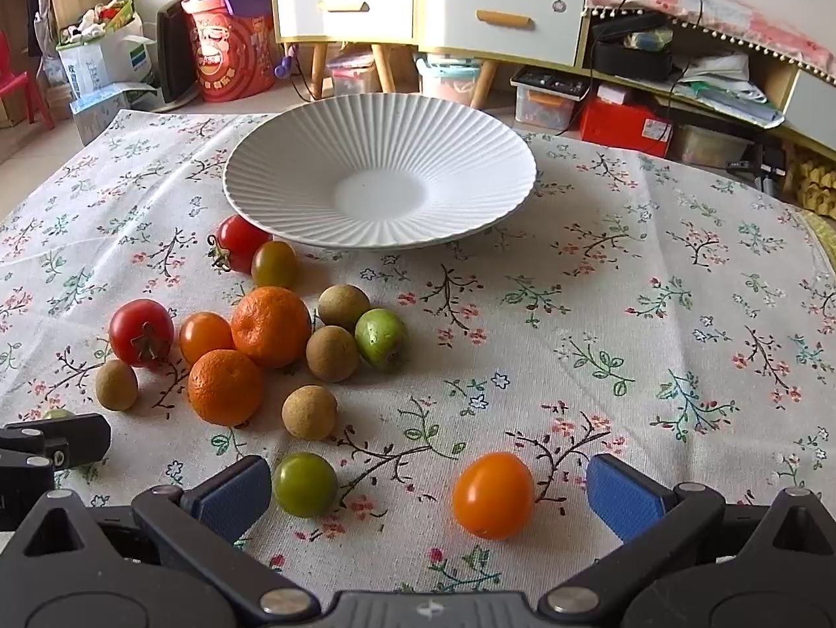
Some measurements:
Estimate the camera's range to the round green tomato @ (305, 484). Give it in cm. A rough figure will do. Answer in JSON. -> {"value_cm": 18}
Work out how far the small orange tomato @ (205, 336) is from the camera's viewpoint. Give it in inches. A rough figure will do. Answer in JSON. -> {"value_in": 9}
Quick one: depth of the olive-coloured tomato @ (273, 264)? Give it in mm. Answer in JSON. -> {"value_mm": 263}
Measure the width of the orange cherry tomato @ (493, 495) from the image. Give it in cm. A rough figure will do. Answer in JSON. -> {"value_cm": 3}
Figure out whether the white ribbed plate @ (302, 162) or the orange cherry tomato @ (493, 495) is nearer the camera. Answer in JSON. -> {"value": "orange cherry tomato"}
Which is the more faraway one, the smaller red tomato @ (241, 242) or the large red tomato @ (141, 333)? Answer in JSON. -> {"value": "smaller red tomato"}
